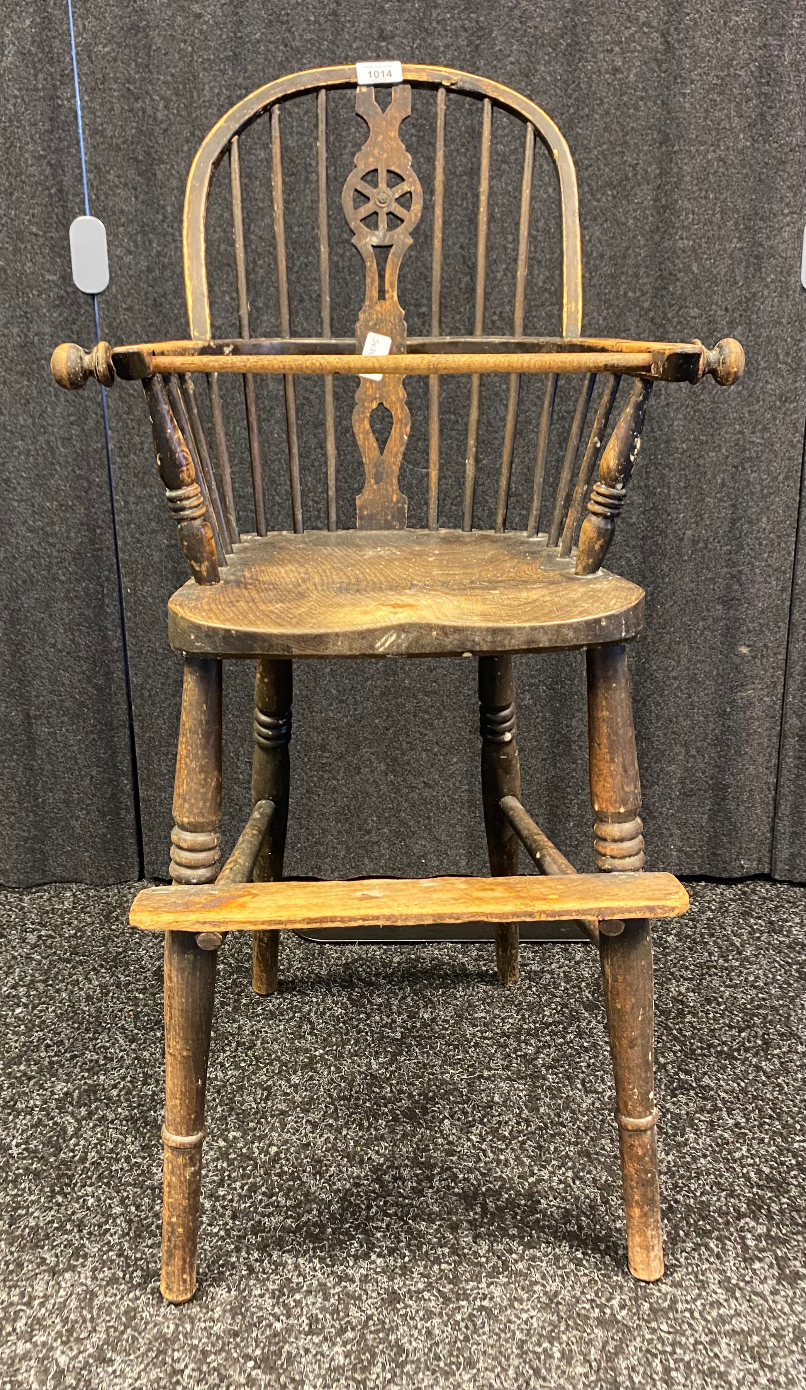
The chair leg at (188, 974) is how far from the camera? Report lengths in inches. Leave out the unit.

39.1

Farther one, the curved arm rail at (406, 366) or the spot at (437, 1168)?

spot at (437, 1168)

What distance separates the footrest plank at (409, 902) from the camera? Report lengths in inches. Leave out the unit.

38.1

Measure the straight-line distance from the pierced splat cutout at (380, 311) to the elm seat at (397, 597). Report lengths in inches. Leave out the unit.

15.2

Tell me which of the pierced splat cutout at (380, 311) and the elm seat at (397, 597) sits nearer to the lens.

elm seat

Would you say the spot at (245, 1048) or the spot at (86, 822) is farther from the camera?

spot at (86, 822)

